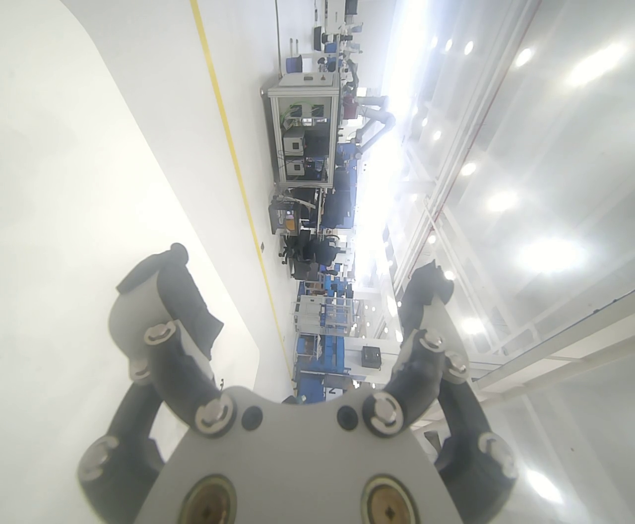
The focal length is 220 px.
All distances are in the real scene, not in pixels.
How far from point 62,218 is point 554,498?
19.588ft

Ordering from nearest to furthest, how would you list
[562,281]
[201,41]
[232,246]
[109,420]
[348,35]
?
[109,420] < [201,41] < [232,246] < [562,281] < [348,35]

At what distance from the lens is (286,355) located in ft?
15.999

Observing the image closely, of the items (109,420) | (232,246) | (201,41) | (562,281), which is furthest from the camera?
(562,281)

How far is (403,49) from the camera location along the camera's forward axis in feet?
19.393

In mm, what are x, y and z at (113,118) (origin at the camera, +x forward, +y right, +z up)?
(265, -230, 169)

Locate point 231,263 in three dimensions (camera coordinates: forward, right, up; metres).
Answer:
(2.090, -0.701, -0.033)

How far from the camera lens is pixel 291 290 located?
522.6cm

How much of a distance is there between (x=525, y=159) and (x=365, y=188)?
3.453m

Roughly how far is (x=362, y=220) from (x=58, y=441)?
7.186 metres

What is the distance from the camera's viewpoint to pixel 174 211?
381 millimetres

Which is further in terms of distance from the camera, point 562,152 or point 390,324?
point 390,324

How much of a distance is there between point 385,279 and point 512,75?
17.695 ft

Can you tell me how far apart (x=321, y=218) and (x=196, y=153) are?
2.384 metres

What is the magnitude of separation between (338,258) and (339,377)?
3127 mm

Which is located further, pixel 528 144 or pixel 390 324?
pixel 390 324

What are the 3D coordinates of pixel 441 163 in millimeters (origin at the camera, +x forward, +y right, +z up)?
(6268, 3851, 2753)

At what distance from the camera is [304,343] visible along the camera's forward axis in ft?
19.610

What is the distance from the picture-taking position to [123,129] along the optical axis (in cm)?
27.8

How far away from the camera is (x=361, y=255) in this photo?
7.197 metres

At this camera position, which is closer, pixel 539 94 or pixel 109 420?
pixel 109 420

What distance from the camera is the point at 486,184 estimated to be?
509.6 cm

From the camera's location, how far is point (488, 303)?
15.732 feet
